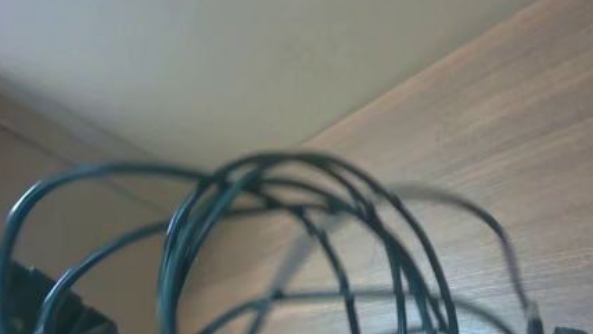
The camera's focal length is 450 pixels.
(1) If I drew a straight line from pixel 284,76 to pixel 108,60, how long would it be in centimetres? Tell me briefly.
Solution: 33.5cm or so.
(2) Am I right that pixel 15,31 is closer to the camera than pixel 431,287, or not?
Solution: No
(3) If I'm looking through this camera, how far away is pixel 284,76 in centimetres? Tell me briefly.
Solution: Maybe 81.6cm.
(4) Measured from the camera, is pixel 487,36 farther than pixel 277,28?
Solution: No
